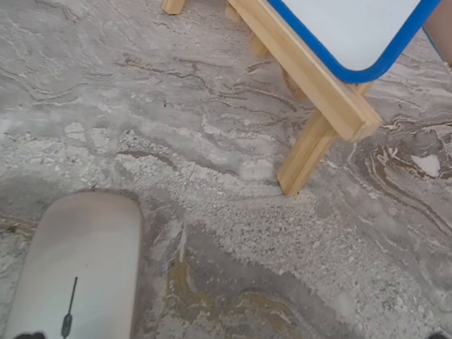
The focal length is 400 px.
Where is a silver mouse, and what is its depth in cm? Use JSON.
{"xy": [81, 312], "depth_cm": 19.7}
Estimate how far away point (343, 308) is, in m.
0.230
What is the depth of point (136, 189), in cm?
25.4
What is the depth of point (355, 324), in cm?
22.5
